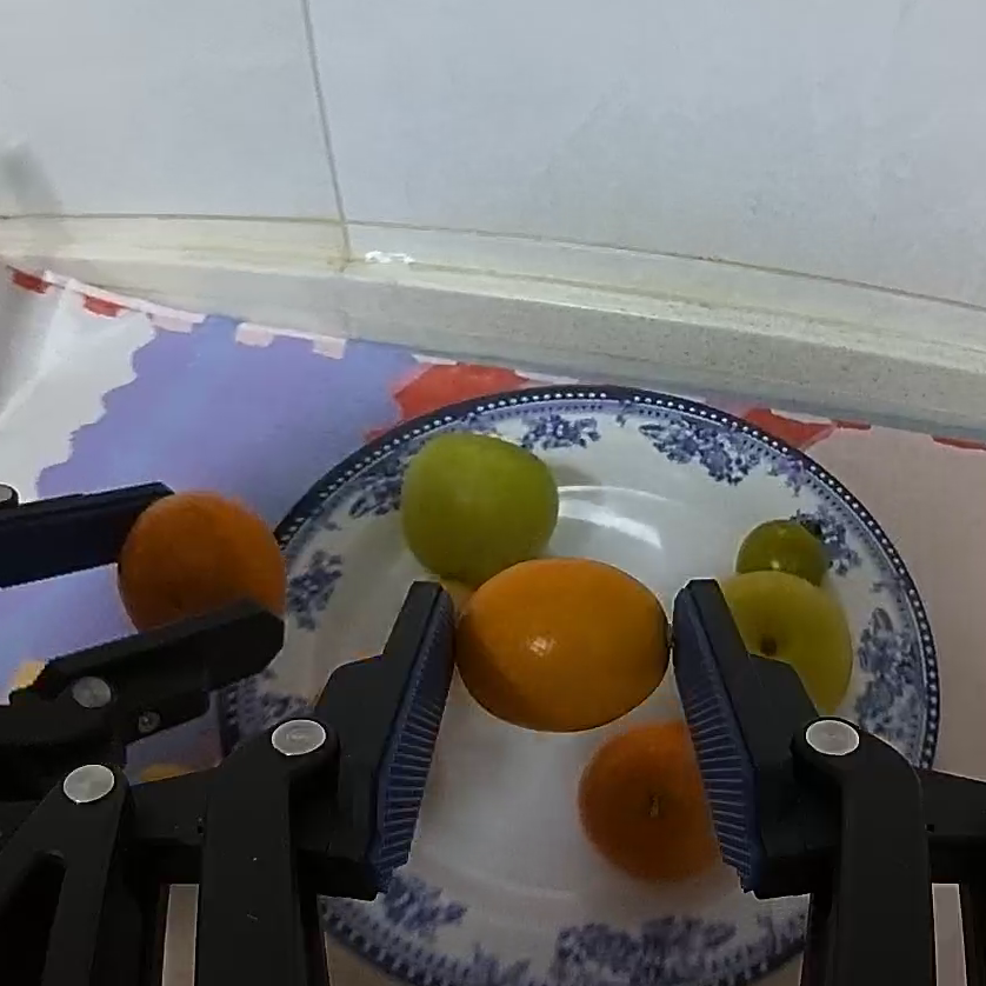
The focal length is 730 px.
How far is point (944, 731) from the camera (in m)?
0.186
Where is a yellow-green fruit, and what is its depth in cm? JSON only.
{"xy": [478, 495], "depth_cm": 20.7}
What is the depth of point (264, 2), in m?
0.233
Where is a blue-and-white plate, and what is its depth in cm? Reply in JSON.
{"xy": [504, 910], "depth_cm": 15.1}
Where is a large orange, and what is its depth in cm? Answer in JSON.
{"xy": [563, 644], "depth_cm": 10.8}
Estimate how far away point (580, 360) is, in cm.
29.4
